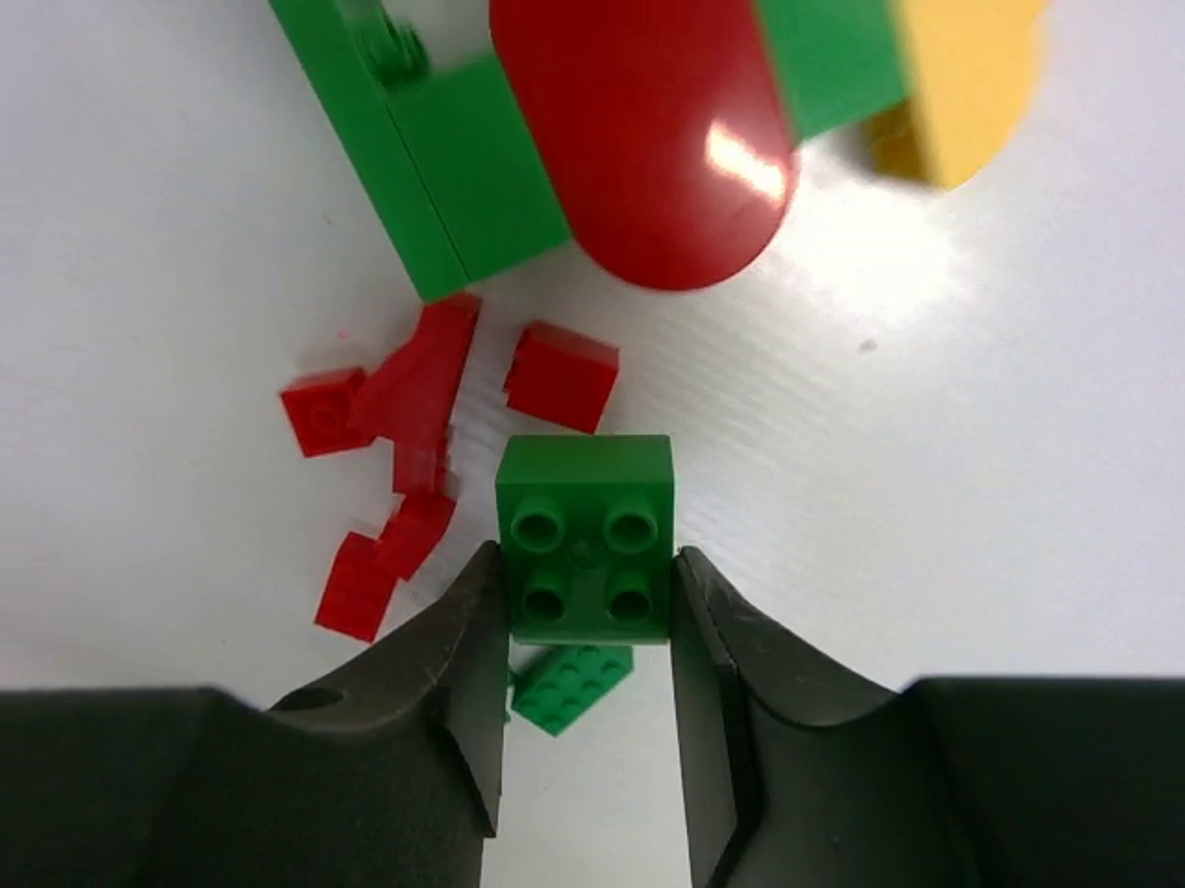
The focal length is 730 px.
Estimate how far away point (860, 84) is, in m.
0.11
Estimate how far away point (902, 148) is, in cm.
12.4
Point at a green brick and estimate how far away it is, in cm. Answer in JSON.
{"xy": [834, 47], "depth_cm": 10.9}
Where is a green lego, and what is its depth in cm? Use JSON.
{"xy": [586, 504], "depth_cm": 12.9}
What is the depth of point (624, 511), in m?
0.12
